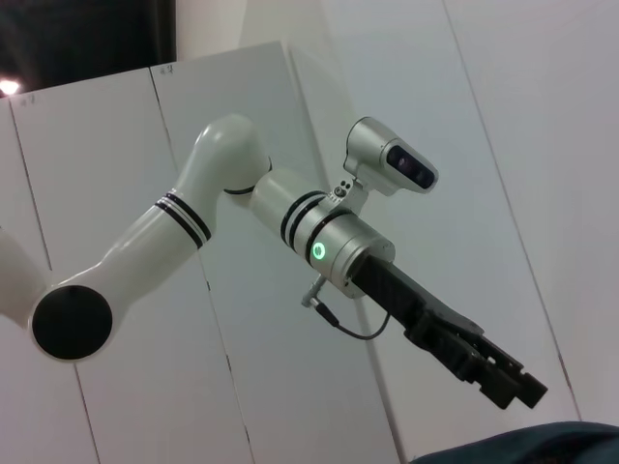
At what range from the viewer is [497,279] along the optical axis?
83.3 cm

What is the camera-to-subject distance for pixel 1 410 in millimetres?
1358

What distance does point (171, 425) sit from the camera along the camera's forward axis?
137.2 centimetres

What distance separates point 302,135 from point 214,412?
0.69m

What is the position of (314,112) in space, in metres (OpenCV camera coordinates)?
(-0.003, -0.285, 1.379)

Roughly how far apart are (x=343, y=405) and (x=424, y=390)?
262 millimetres

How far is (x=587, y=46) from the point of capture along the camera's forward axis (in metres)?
0.56

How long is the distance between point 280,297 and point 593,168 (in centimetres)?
89.2

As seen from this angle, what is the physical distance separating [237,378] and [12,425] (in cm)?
52.5

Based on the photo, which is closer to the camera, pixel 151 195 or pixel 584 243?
pixel 584 243

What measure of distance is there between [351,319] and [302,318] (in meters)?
0.12

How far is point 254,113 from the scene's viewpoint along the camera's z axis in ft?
4.63

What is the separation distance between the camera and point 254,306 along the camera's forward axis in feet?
4.53

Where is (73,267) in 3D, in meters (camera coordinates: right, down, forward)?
(-0.561, 0.078, 1.363)

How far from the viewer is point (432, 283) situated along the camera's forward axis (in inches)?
40.37

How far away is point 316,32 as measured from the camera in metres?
1.23

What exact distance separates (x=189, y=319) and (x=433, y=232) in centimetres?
66.5

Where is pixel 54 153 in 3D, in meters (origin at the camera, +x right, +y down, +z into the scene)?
(-0.608, -0.188, 1.375)

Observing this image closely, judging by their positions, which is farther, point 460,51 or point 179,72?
point 179,72

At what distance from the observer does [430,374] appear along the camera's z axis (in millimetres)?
1146

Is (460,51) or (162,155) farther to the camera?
(162,155)
